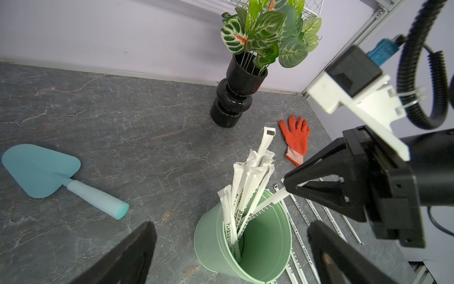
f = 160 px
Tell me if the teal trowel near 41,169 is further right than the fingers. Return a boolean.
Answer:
false
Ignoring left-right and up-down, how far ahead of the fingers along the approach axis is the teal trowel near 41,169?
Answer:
approx. 15.7 cm
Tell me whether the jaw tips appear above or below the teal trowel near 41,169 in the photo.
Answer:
below
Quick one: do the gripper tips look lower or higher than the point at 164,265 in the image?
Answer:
higher
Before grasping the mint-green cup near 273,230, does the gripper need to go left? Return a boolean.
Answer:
false
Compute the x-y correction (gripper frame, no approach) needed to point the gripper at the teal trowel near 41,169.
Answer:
left: 31.6 cm / down: 7.4 cm
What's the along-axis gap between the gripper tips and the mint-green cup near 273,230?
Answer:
approx. 9.6 cm
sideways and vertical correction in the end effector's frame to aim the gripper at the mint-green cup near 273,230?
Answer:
right: 6.7 cm / down: 13.6 cm
